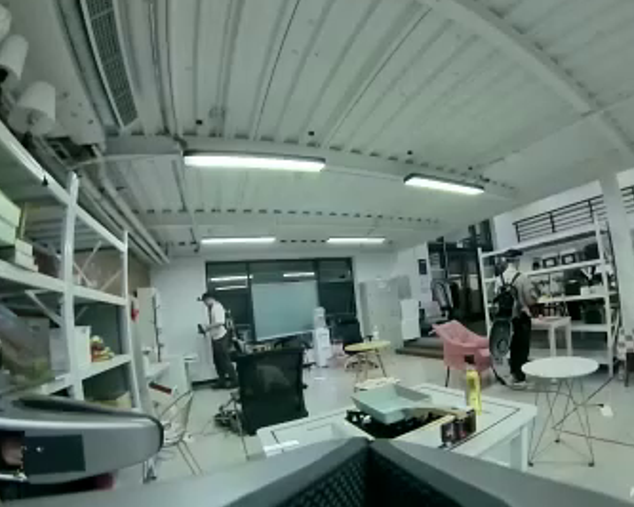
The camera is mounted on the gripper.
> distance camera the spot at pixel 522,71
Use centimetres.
Approximately 178.4cm
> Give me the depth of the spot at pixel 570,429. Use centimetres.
Approximately 144.3cm
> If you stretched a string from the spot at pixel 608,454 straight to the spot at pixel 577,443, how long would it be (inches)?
Approximately 10.3in
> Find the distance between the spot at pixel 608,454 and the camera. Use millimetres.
Approximately 998mm
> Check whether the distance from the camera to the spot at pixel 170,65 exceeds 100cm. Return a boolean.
True
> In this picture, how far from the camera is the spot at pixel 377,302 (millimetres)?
Approximately 4952mm
